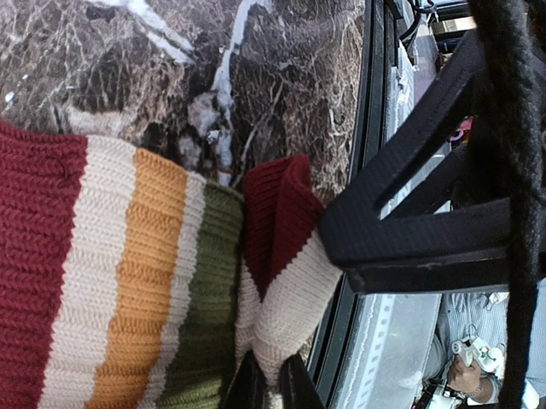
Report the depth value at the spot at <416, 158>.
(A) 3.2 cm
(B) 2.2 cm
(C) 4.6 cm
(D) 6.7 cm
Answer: D
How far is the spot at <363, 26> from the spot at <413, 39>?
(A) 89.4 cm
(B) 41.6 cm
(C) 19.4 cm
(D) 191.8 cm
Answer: C
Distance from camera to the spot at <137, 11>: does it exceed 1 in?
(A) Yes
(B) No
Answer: A
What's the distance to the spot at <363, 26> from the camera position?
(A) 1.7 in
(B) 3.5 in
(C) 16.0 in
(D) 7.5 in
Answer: D
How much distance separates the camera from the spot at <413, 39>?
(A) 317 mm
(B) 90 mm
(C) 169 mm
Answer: A
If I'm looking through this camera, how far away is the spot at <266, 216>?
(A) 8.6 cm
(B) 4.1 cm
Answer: A
